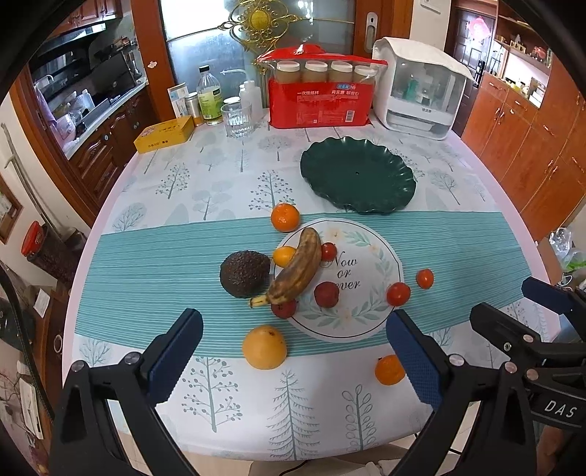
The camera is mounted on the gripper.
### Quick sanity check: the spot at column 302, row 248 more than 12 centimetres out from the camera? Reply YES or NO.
YES

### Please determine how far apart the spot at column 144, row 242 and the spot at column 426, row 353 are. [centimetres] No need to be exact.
I get 45 centimetres.

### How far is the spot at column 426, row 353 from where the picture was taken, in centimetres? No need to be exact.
The spot at column 426, row 353 sits about 7 centimetres away.

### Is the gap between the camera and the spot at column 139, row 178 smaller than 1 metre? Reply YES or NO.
YES

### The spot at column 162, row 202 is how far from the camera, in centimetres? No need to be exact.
Close to 42 centimetres.

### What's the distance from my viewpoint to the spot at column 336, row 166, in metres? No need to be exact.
It's about 0.45 metres away.

